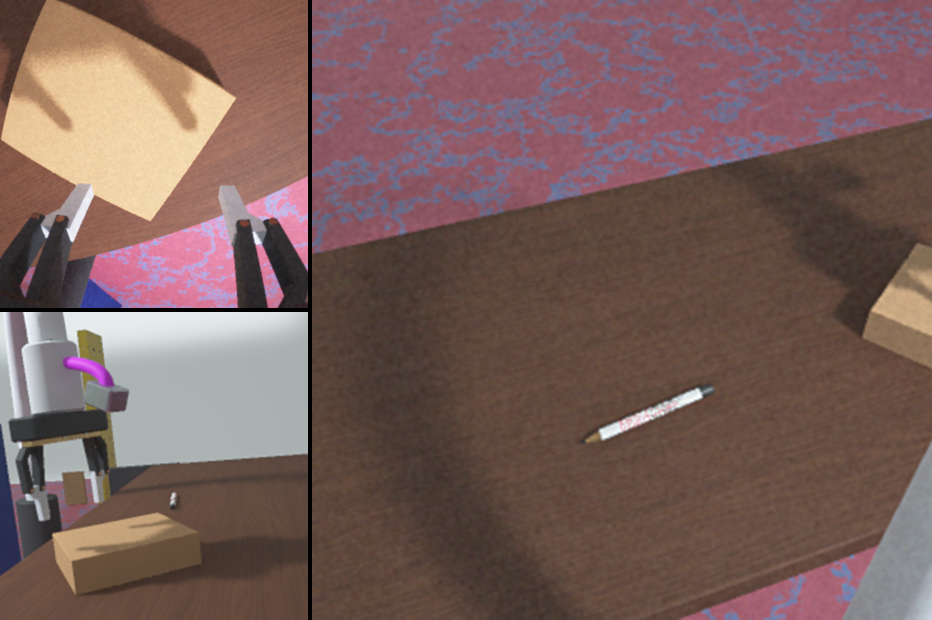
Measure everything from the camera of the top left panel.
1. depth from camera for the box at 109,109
I'd say 0.156 m.
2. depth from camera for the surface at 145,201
I'd say 0.187 m.
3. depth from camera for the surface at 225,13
I'd say 0.154 m.
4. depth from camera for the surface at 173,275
I'd say 1.265 m.
